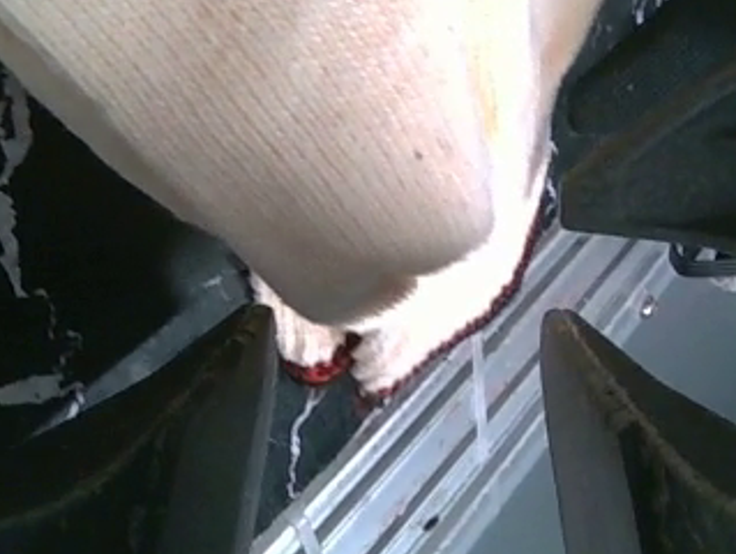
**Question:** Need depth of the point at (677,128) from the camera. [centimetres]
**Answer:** 17.0 centimetres

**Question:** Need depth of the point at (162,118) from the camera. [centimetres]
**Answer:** 11.1 centimetres

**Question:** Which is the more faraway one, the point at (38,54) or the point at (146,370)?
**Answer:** The point at (146,370)

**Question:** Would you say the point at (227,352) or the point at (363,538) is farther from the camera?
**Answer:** The point at (363,538)

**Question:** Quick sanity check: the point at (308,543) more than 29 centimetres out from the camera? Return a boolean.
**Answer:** False

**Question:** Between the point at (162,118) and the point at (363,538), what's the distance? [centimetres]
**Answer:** 16.4 centimetres

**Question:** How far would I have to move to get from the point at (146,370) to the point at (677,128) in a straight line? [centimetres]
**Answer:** 10.7 centimetres

